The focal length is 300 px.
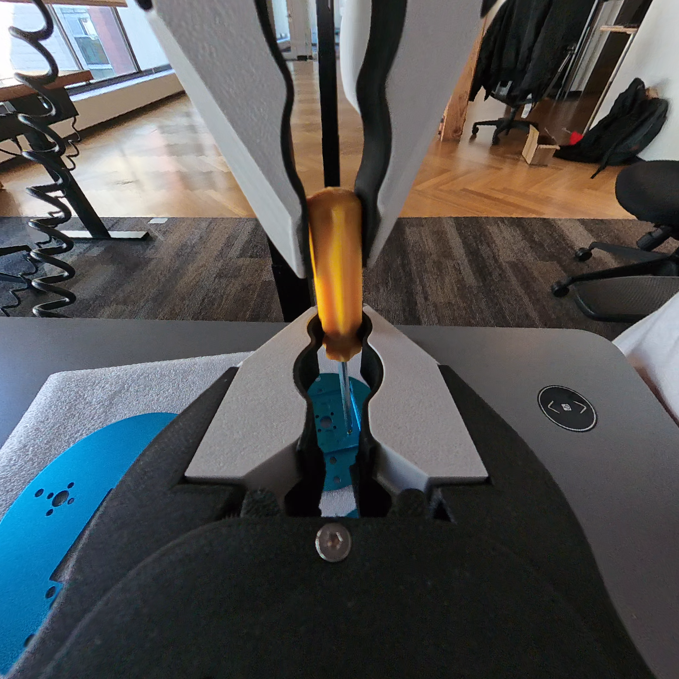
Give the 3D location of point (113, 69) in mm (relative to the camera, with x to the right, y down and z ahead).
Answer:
(-3167, -3789, 4131)

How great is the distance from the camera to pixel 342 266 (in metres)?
0.092

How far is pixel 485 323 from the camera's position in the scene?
1.234m

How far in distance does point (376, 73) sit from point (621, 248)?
1825 mm

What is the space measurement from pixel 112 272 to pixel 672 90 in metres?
3.942

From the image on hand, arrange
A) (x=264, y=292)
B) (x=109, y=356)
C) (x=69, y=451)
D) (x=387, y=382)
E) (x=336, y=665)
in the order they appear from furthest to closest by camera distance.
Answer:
(x=264, y=292) > (x=109, y=356) > (x=69, y=451) > (x=387, y=382) > (x=336, y=665)

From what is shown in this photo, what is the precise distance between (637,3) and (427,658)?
5.107 meters

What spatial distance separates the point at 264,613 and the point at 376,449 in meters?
0.036

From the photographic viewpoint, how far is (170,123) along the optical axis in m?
3.785

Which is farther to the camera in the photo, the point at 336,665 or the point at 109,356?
the point at 109,356

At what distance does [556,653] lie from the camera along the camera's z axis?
0.039 meters

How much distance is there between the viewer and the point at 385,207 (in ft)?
0.270

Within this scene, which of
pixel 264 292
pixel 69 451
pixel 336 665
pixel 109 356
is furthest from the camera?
pixel 264 292

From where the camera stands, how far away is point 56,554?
0.503 feet

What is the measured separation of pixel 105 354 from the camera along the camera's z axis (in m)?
0.250

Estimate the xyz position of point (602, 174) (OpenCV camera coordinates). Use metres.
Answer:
(2.102, -1.324, 2.309)

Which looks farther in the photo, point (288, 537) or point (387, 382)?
point (387, 382)

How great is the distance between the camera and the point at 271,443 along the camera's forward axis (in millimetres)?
72

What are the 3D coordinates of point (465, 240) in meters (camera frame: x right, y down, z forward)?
(0.725, -0.573, 1.681)

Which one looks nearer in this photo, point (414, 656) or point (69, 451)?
point (414, 656)

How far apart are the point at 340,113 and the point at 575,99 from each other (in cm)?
346.7

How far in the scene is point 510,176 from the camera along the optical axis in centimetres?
229.9

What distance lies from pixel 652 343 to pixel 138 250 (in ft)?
6.906
